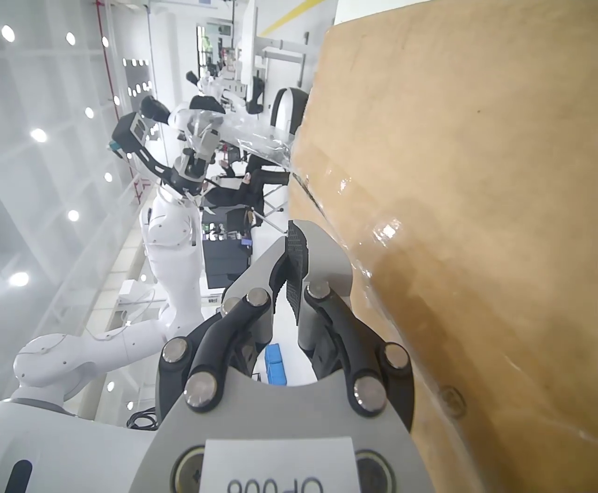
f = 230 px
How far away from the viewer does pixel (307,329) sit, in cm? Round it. 9
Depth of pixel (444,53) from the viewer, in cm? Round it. 7
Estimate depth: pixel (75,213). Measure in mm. 4639
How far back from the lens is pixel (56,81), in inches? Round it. 153
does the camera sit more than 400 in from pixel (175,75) No
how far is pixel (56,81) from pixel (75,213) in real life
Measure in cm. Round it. 264
